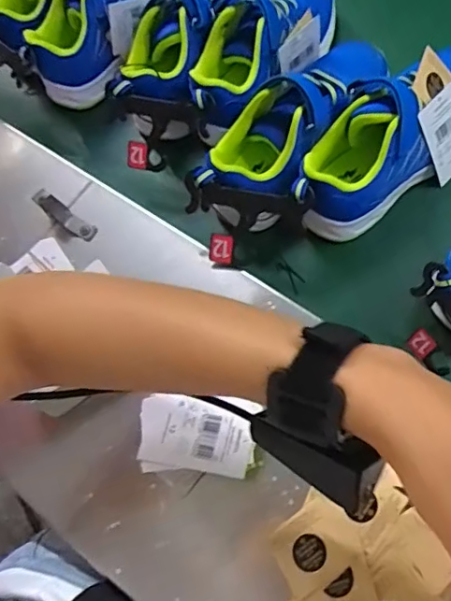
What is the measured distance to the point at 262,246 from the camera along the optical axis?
1.585 feet

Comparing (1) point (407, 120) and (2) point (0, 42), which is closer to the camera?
(1) point (407, 120)

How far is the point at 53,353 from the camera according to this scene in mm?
283

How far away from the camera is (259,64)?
1.563ft

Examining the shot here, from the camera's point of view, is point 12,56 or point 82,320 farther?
point 12,56

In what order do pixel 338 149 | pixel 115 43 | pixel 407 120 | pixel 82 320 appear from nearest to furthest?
pixel 82 320, pixel 407 120, pixel 338 149, pixel 115 43

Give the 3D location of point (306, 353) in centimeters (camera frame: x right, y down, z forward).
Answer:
(3.7, 2.4, 23.7)

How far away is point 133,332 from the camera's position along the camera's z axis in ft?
0.911

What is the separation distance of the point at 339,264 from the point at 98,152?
0.865 ft

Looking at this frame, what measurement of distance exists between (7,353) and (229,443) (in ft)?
0.527

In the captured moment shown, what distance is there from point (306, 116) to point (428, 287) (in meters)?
0.167

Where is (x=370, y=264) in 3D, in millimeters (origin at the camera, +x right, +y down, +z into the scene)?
(126, -30, 450)

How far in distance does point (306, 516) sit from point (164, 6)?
0.458 metres

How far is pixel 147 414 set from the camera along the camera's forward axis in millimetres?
400

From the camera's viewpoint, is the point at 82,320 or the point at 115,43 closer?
the point at 82,320

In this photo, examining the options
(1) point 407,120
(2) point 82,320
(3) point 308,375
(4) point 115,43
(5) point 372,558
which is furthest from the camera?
(4) point 115,43

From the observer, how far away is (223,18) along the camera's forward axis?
1.585 ft

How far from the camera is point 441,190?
464mm

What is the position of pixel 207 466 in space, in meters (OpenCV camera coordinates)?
(-0.010, 0.115, 0.370)

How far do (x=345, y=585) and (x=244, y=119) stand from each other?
363 mm

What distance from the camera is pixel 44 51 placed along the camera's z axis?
0.546 meters

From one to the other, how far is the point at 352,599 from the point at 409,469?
0.163 meters

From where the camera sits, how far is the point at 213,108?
1.540 feet
